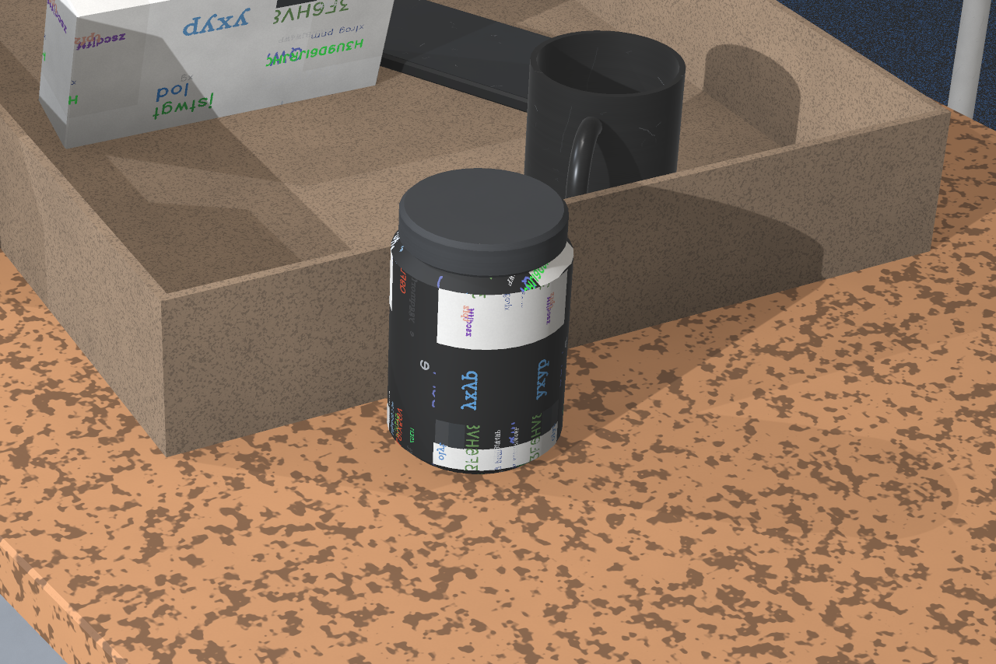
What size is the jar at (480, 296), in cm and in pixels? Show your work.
Physical size ≈ 12.5 cm
Endpoints: (475, 474), (484, 167)
Size in pixels = √((484 − 475)² + (474 − 167)²) = 307 px
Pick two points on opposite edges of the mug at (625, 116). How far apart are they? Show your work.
Physical size ≈ 7.2 cm
Endpoints: (528, 111), (681, 119)
Size in pixels = √((681 − 528)² + (119 − 111)²) = 153 px
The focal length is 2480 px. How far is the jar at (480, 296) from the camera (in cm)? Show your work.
Distance = focal length × physical size ÷ size in pixels = 2480 × 12.5 ÷ 307 = 101.0 cm
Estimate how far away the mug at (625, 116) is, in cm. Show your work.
Distance = focal length × physical size ÷ size in pixels = 2480 × 7.2 ÷ 153 = 116.7 cm
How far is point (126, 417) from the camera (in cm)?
104.9
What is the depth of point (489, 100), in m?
1.318
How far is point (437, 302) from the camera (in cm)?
97.9
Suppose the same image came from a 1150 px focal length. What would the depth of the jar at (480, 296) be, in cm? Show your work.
Distance = focal length × physical size ÷ size in pixels = 1150 × 12.5 ÷ 307 = 46.8 cm
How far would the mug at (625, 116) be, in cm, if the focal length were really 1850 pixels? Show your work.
Distance = focal length × physical size ÷ size in pixels = 1850 × 7.2 ÷ 153 = 87.1 cm
